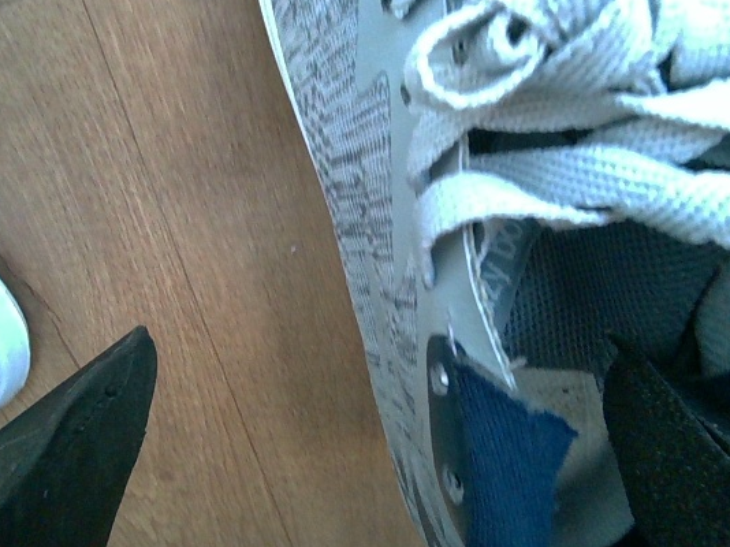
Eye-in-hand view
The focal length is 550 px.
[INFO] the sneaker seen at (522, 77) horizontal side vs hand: right
